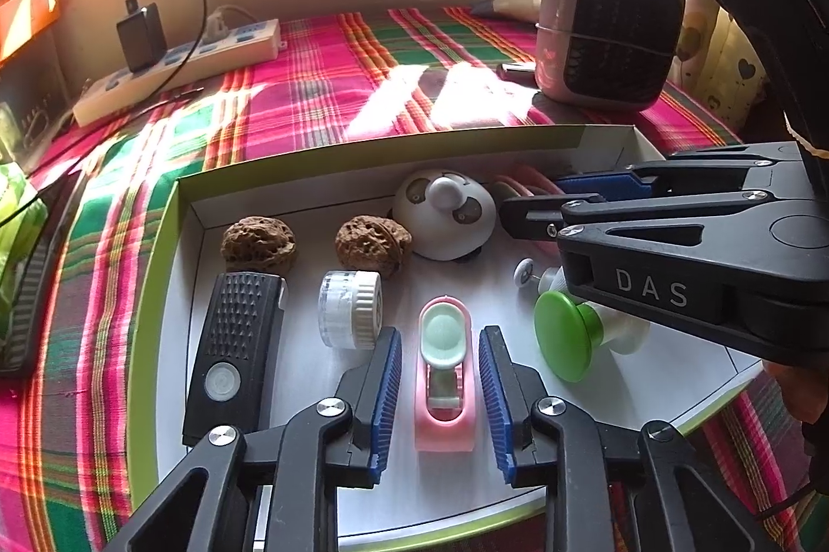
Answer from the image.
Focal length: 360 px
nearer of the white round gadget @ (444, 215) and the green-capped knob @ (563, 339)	green-capped knob
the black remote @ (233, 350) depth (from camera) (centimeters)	9.9
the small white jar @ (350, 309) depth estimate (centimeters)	11.0
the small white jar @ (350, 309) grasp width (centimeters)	2.1
